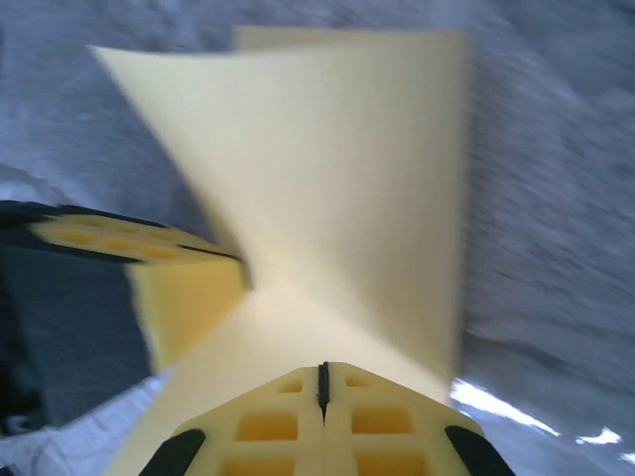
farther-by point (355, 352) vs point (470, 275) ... 24 mm
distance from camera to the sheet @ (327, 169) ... 112 mm
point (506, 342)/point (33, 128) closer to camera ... point (506, 342)
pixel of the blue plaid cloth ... can't see any blue plaid cloth
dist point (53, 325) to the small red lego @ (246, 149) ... not found
